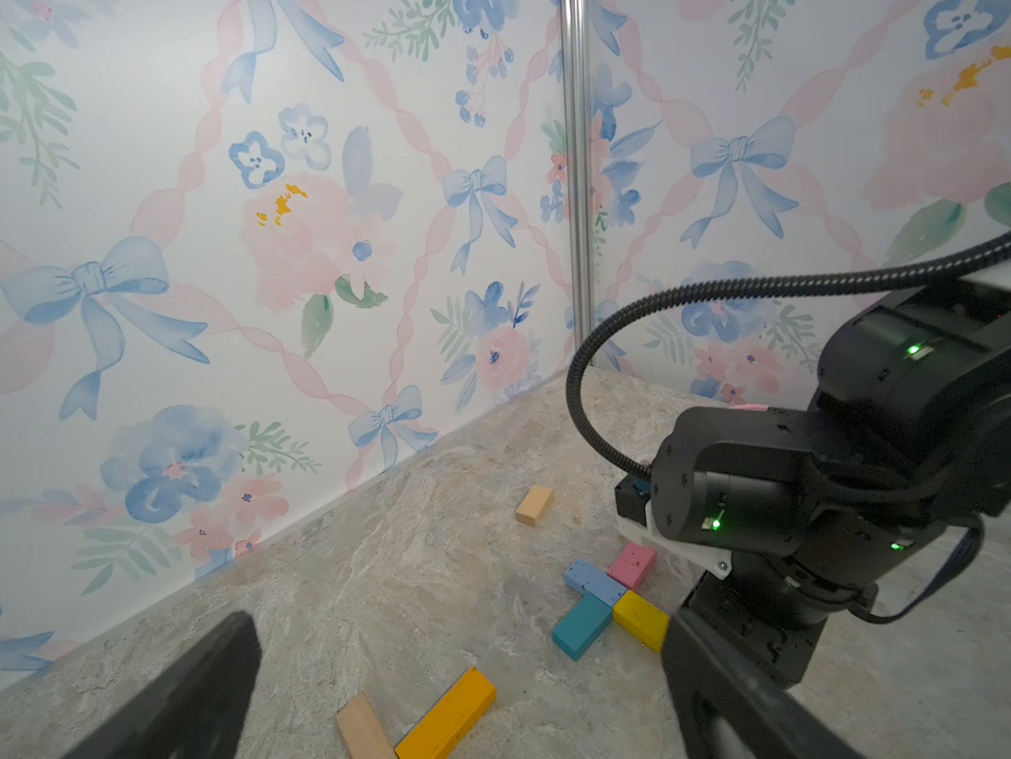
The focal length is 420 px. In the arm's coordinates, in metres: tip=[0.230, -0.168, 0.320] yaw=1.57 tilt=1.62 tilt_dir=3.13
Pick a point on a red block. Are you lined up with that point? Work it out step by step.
Red block: at (638, 560)
Where the gripper would land if it went straight down: below the image
Error right in the image ≈ 0.148 m
Error up in the image ≈ 0.286 m
Image right, in the arm's axes = (cos(yaw), sin(yaw)) = (cos(1.57), sin(1.57)) = (0.001, 1.000)
Image up, in the arm's axes = (-sin(yaw), cos(yaw)) = (-1.000, 0.001)
Move = error right × image right + error up × image up = 0.148 × (0.001, 1.000) + 0.286 × (-1.000, 0.001) = (-0.286, 0.148) m
New position = tip + move = (0.230, -0.168) + (-0.286, 0.148) = (-0.056, -0.020) m
Length of the move = √((-0.286)² + 0.148²) = 0.322 m
Lined up (within 0.02 m)? 0.322 ≥ 0.02, so no
